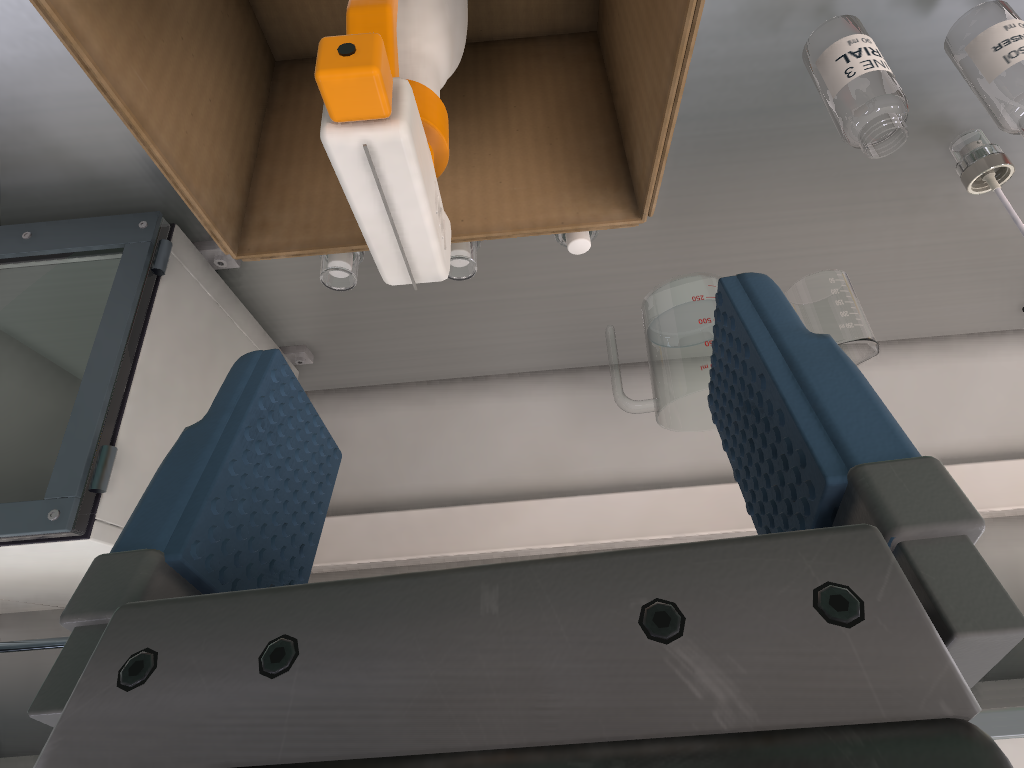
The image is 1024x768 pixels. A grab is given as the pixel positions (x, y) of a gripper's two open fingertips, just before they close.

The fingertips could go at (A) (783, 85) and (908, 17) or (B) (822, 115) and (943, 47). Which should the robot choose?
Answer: A

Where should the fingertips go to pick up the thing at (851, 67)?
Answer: [[797, 67], [896, 29]]

